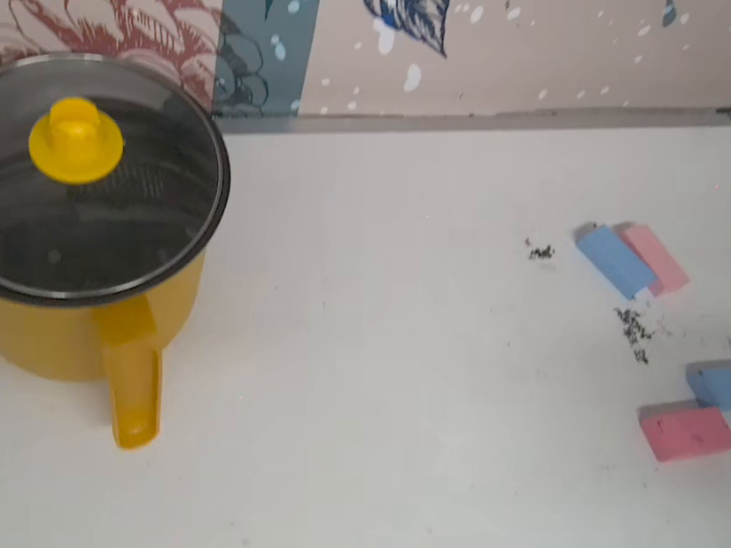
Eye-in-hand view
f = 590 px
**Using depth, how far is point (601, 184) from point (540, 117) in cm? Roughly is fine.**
It's about 10 centimetres.

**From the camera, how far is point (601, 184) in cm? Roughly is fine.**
Approximately 64 centimetres.

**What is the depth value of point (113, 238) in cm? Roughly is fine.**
Roughly 29 centimetres from the viewpoint.

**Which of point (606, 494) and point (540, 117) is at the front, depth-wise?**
Point (606, 494), it seems.

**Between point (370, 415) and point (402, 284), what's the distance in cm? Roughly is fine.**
About 11 centimetres apart.

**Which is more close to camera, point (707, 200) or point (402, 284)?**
Point (402, 284).

